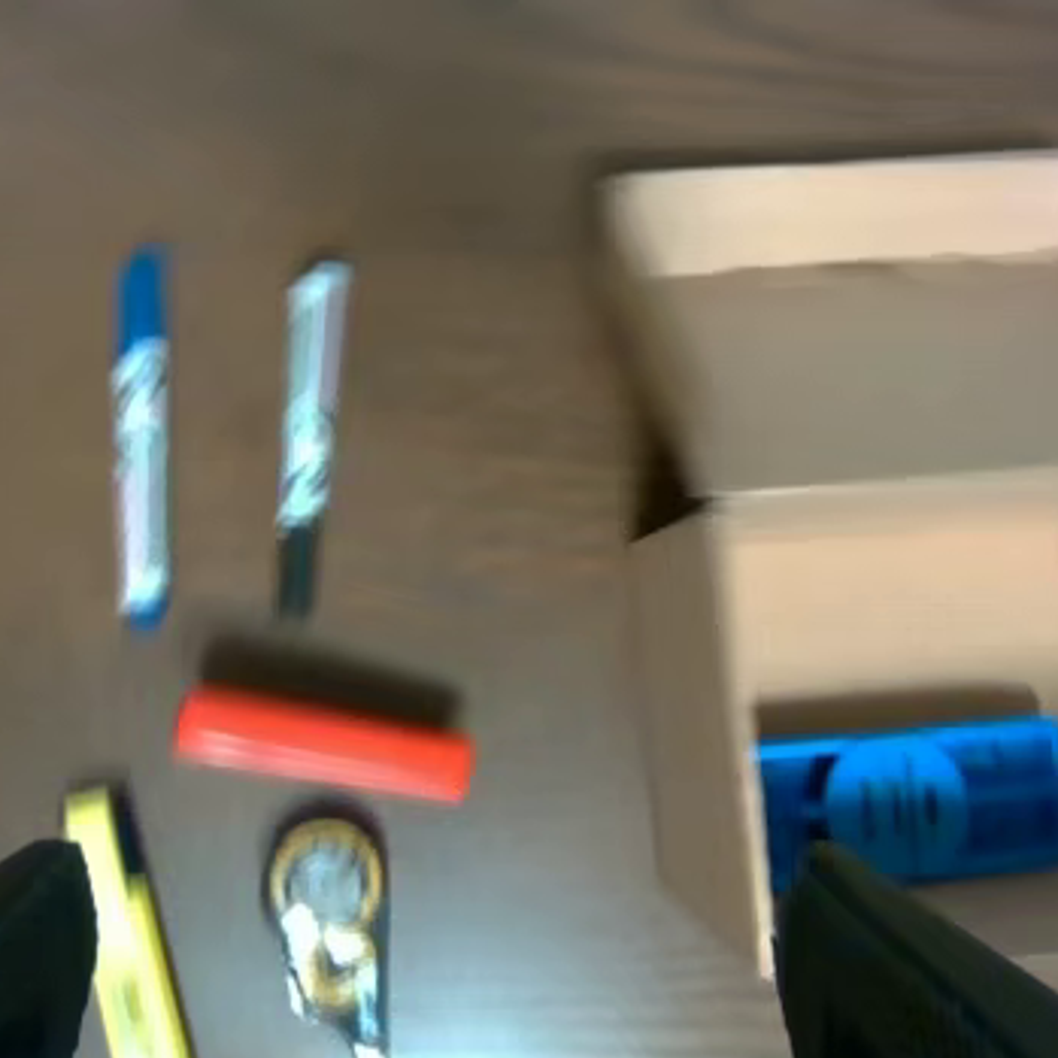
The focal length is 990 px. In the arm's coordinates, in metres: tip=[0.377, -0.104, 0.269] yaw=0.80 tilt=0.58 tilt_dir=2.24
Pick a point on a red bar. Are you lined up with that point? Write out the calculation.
Red bar: pixel (322, 744)
Where the gripper would land: (362, 727)
Error right in the image ≈ -0.013 m
Error up in the image ≈ -0.005 m
Image right, in the arm's axes = (cos(yaw), sin(yaw)) = (cos(0.80), sin(0.80)) = (0.697, 0.717)
Image up, in the arm's axes = (-sin(yaw), cos(yaw)) = (-0.717, 0.697)
Move = error right · image right + error up · image up = -0.013 · (0.697, 0.717) + (-0.005) · (-0.717, 0.697) = (-0.005, -0.013) m
Target = tip + move = (0.377, -0.104) + (-0.005, -0.013) = (0.372, -0.117) m
Length of the move = √((-0.005)² + (-0.013)²) = 0.014 m
Lined up (within 0.02 m)? 0.014 < 0.02, so yes
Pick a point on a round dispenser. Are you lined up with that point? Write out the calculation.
Round dispenser: pixel (325, 907)
Where the gripper would land: (362, 727)
Error right in the image ≈ -0.011 m
Error up in the image ≈ -0.066 m
Image right, in the arm's axes = (cos(yaw), sin(yaw)) = (cos(0.80), sin(0.80)) = (0.697, 0.717)
Image up, in the arm's axes = (-sin(yaw), cos(yaw)) = (-0.717, 0.697)
Move = error right · image right + error up · image up = -0.011 · (0.697, 0.717) + (-0.066) · (-0.717, 0.697) = (0.040, -0.054) m
Target = tip + move = (0.377, -0.104) + (0.040, -0.054) = (0.417, -0.158) m
Length of the move = √(0.040² + (-0.054)²) = 0.067 m
Lined up (within 0.02 m)? 0.067 ≥ 0.02, so no
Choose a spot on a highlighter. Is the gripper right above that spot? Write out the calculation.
Highlighter: pixel (131, 941)
Where the gripper would land: (362, 727)
Error right in the image ≈ -0.079 m
Error up in the image ≈ -0.077 m
Image right, in the arm's axes = (cos(yaw), sin(yaw)) = (cos(0.80), sin(0.80)) = (0.697, 0.717)
Image up, in the arm's axes = (-sin(yaw), cos(yaw)) = (-0.717, 0.697)
Move = error right · image right + error up · image up = -0.079 · (0.697, 0.717) + (-0.077) · (-0.717, 0.697) = (0.000, -0.110) m
Target = tip + move = (0.377, -0.104) + (0.000, -0.110) = (0.377, -0.214) m
Length of the move = √(0.000² + (-0.110)²) = 0.110 m
Lined up (within 0.02 m)? 0.110 ≥ 0.02, so no
